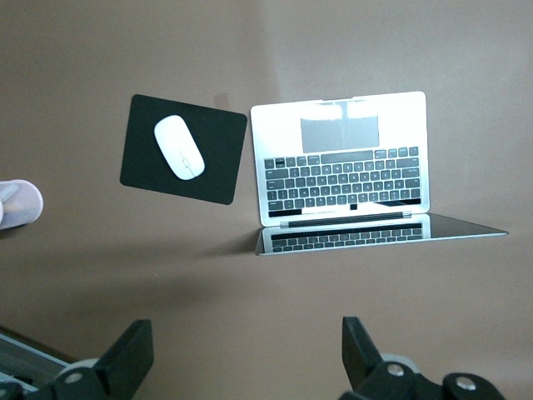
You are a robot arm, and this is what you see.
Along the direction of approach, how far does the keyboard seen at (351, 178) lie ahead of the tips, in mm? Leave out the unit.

412

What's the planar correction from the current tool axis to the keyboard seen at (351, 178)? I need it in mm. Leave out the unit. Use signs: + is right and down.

154, -70

